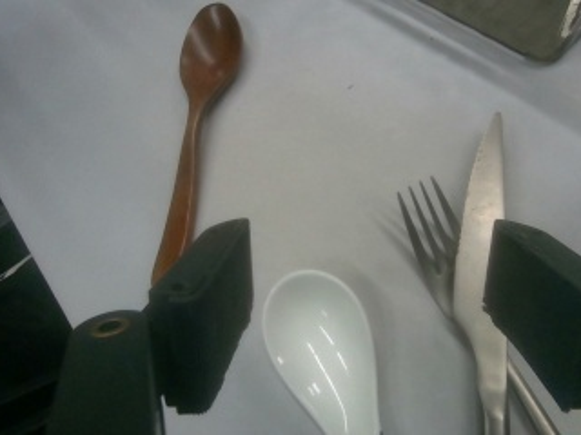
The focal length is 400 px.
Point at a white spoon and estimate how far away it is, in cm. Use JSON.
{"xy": [318, 343], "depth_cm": 15.7}
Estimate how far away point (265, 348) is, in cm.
15.8
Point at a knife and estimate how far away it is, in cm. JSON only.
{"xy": [485, 203], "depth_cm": 16.8}
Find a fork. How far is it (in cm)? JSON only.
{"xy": [436, 260], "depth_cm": 17.5}
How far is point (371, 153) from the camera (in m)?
0.20
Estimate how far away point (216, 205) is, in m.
0.21
